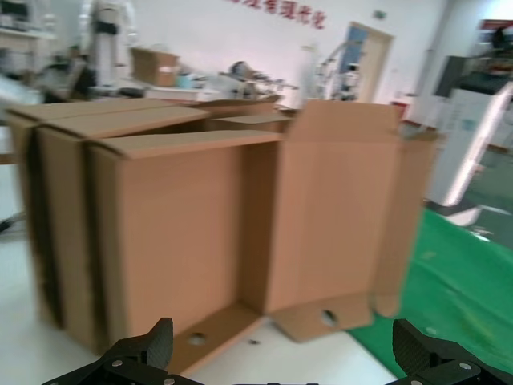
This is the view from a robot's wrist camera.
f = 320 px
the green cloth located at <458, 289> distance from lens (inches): 22.5
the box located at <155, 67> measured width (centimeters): 27.7
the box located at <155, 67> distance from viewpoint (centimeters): 266.6
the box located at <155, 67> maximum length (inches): 16.4
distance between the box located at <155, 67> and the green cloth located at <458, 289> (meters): 2.740
